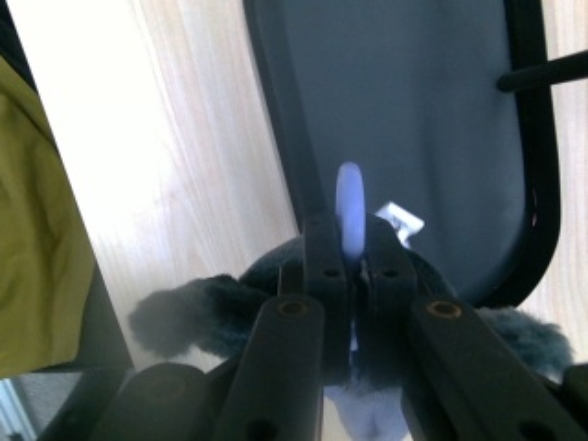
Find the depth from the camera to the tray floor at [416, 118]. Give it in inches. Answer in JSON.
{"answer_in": 9.8}
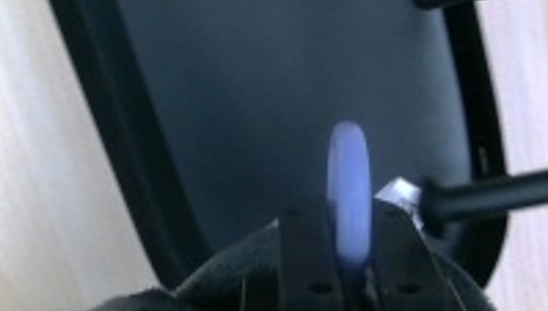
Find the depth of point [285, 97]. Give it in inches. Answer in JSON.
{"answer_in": 10.4}
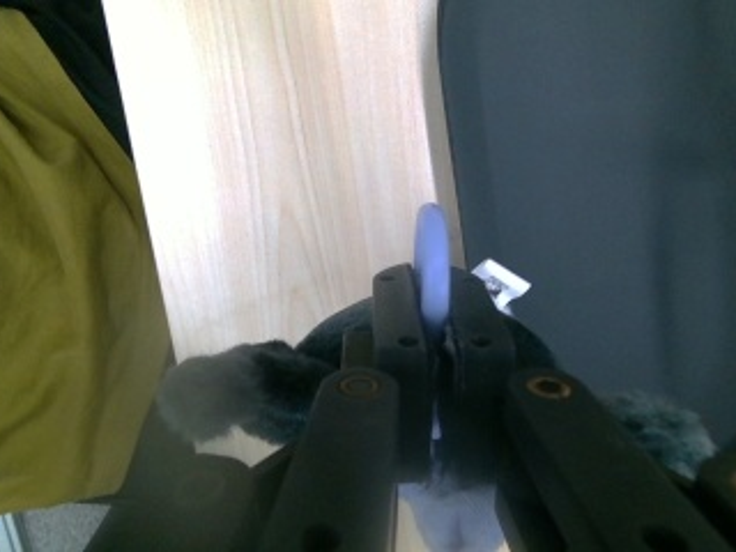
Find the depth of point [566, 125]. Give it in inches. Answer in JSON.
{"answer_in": 8.7}
